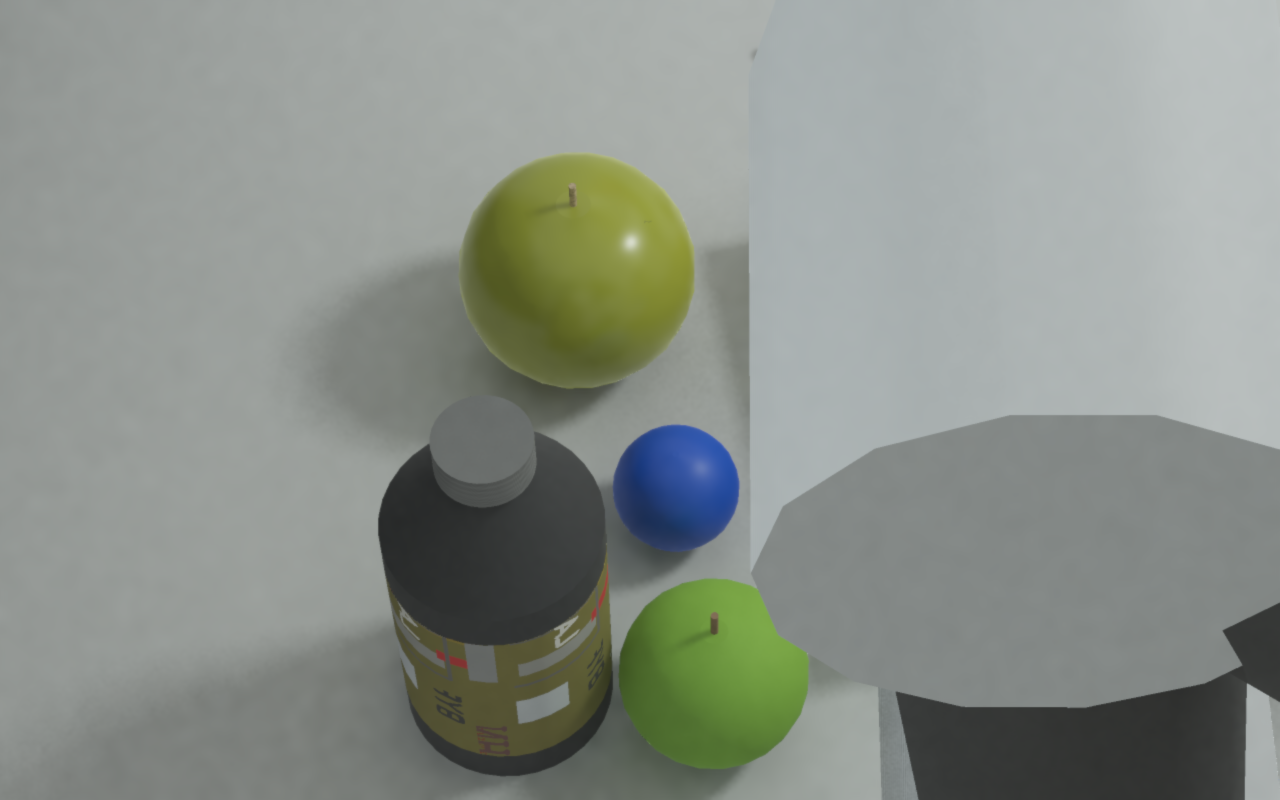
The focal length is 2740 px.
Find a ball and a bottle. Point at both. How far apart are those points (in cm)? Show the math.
Ball: pixel (676, 488), depth ≈ 90.4 cm
Bottle: pixel (499, 591), depth ≈ 80.0 cm
Difference across the image ≈ 5.9 cm
Depth difference = 90.4 - 80.0 = 10.4 cm
Total distance = √(difference across the image² + depth difference²) = √(5.9² + 10.4²) = 12.0 cm
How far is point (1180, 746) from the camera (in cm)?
60.8
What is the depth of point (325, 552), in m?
0.938
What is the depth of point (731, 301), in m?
0.993
